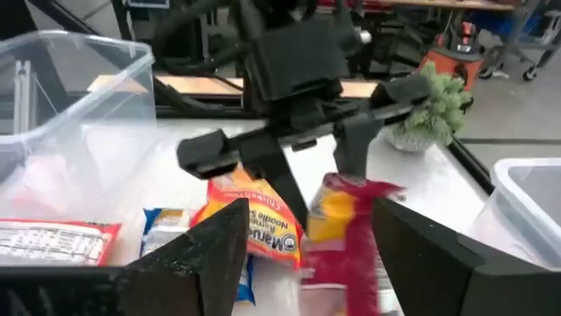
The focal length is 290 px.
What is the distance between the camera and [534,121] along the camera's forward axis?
2363 mm

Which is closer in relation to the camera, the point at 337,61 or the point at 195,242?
the point at 195,242

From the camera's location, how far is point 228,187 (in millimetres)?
320

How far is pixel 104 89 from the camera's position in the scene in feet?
1.02

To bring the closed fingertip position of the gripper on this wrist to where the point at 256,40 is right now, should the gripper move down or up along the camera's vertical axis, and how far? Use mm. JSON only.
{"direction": "up", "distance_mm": 80}

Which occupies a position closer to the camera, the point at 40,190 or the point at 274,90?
the point at 274,90

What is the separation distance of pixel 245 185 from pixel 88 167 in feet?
0.60

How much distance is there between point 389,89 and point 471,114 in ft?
8.78

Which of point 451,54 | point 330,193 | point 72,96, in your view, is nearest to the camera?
point 330,193

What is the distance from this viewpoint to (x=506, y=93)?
9.020 feet

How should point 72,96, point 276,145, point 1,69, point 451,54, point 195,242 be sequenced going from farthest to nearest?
1. point 451,54
2. point 72,96
3. point 1,69
4. point 276,145
5. point 195,242

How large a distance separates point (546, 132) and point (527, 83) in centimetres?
107.2

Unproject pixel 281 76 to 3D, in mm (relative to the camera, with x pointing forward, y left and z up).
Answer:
(146, 0, 43)

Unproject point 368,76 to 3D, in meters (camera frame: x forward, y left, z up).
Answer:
(2.834, -0.873, 0.832)

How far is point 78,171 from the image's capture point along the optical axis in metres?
0.31

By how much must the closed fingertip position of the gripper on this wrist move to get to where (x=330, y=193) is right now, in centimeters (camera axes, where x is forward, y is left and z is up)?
(2.4, -1.3, 0.3)

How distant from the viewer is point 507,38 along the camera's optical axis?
2.83 metres

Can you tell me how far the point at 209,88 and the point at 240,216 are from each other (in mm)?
581

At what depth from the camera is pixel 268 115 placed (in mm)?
196

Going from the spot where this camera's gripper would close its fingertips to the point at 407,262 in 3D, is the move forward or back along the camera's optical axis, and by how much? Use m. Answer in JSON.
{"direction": "back", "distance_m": 0.029}

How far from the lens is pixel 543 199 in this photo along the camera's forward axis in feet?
0.96

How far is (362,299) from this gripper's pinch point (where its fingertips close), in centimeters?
5.0

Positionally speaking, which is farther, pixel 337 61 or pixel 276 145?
pixel 276 145

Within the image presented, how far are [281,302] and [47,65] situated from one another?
0.50m

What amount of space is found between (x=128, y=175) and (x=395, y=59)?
3155 millimetres

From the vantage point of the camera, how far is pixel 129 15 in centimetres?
237.9

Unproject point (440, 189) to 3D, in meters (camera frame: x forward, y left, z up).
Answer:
(0.451, -0.255, -0.047)
